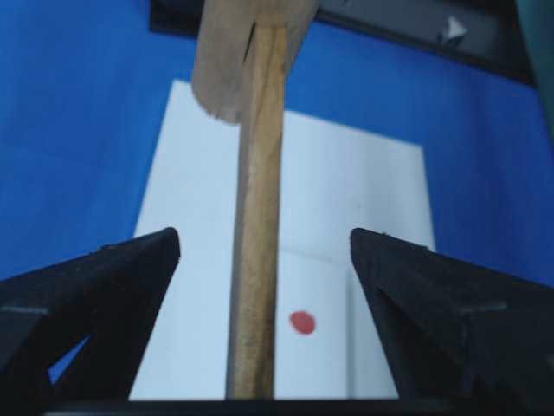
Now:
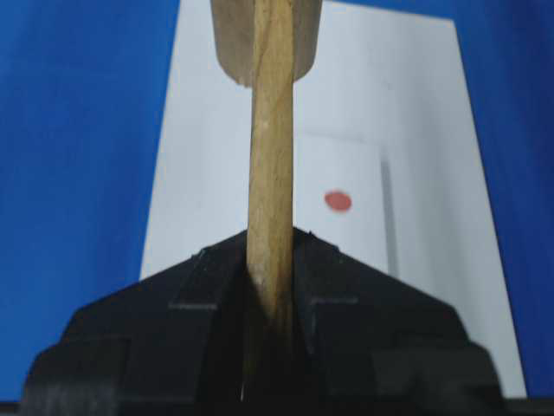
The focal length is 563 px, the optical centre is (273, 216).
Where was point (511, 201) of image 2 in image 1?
hidden
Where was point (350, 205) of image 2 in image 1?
[314, 329]
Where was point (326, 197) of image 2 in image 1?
[292, 316]
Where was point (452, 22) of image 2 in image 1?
[421, 148]
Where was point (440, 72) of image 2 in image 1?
[406, 195]
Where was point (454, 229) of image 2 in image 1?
hidden
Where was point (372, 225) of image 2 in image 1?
[334, 351]
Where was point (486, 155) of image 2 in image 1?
hidden
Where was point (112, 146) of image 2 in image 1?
[83, 244]
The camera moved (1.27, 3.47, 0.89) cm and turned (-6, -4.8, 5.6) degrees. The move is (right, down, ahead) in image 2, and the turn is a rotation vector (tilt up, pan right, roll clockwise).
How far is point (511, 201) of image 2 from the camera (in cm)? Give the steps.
In image 1: hidden, so can't triangulate
Depth by eye ≈ 38.9 cm
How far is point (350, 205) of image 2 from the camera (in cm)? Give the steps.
In image 1: (314, 329)
Lens distortion: small
With the camera's turn undone = (314, 329) rotated by (6, 4.8, -5.6) degrees = (369, 263)
Disparity in y = 263 - 205 = 58 px
Pixels from centre = 263 - 216 = 47 px
Depth = (focal length * move down - pixels from centre * move ahead) / disparity = (563 * 3.47 - 47 * 0.89) / 58 = (1953.61 - 41.83) / 58 = 1911.78 / 58 = 33.0 cm
